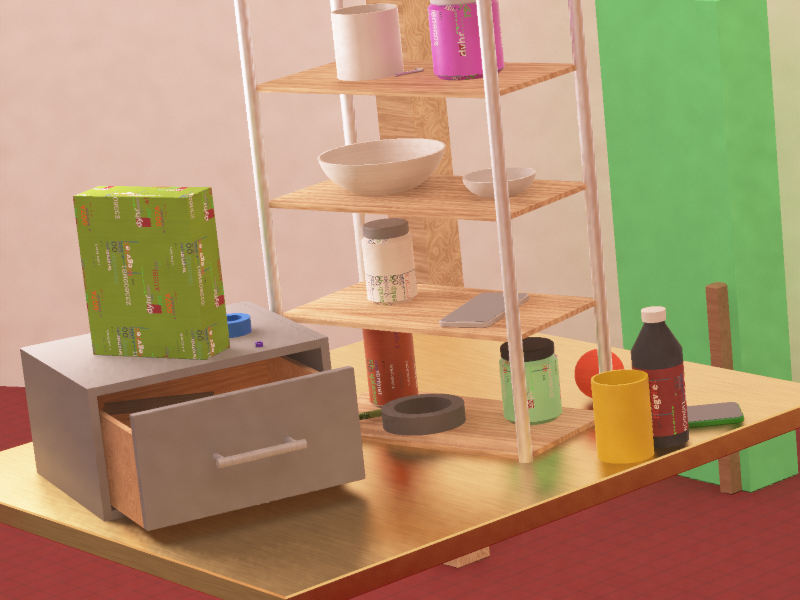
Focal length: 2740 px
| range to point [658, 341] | 3.36 m |
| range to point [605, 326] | 3.49 m |
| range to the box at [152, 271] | 3.36 m |
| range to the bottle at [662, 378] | 3.36 m |
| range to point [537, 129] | 5.91 m |
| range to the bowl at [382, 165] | 3.45 m |
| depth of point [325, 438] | 3.30 m |
